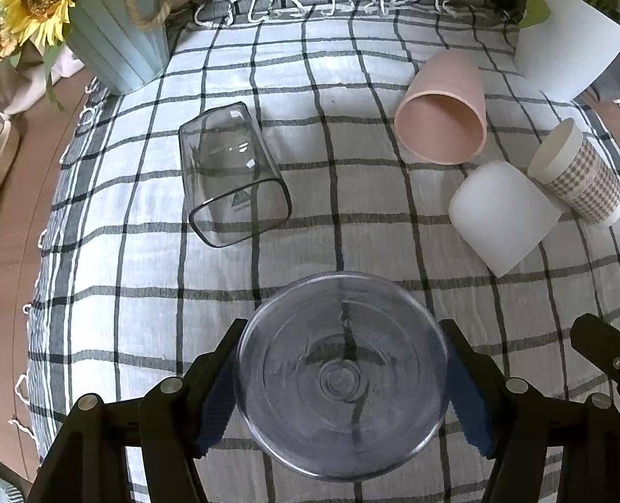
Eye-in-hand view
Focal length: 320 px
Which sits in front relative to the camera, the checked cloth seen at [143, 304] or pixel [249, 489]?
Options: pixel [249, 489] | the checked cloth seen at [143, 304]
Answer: pixel [249, 489]
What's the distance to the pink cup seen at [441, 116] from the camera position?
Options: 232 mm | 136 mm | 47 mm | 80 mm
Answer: 232 mm
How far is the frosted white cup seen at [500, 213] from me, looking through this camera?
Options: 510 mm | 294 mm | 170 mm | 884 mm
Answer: 170 mm
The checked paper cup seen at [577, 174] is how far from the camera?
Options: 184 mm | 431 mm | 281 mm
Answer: 184 mm
